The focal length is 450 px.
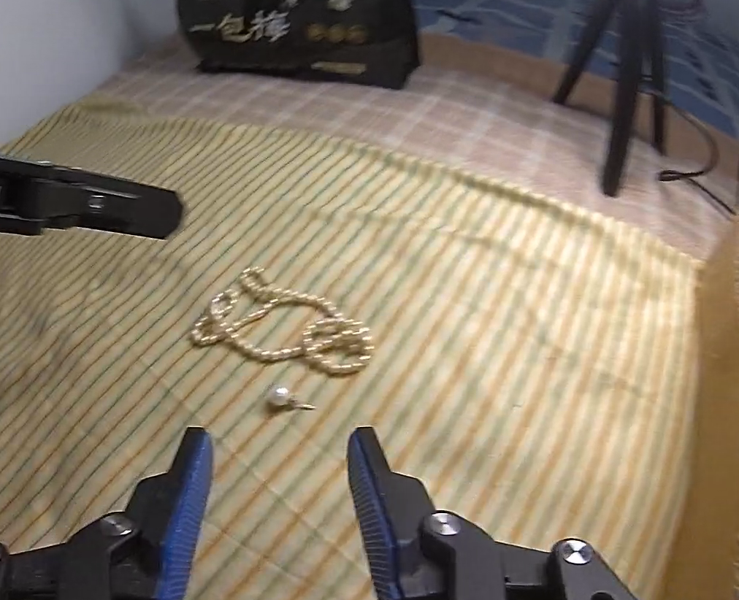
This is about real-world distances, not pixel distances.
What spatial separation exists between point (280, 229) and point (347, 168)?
68mm

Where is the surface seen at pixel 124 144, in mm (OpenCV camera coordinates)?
(-199, -135, 321)

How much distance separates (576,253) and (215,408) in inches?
8.07

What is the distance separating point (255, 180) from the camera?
11.00 inches

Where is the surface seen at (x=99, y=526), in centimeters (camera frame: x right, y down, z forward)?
(-4.8, 4.2, 6.3)

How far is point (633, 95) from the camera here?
253 millimetres

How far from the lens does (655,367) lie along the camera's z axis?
0.191 metres

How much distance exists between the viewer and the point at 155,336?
0.207 metres

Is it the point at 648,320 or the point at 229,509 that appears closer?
the point at 229,509

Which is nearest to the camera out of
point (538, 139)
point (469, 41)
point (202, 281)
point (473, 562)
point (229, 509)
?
point (473, 562)

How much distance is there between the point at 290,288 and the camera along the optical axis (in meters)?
0.224

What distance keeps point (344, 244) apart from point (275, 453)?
0.118 meters

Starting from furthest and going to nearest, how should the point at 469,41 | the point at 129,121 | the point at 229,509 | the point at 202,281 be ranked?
the point at 469,41, the point at 129,121, the point at 202,281, the point at 229,509

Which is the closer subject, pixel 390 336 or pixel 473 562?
pixel 473 562

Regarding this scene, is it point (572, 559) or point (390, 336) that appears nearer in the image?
point (572, 559)

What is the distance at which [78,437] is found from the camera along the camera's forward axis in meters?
0.171

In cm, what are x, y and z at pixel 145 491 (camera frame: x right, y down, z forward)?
(-4.6, 4.0, 7.9)

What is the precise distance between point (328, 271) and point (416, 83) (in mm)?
237

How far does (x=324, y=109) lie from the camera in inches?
13.46

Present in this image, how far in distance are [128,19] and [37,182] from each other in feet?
1.728

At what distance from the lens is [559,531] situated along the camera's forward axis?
148 millimetres

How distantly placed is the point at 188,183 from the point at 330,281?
137mm

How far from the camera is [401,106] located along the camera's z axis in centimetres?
34.2
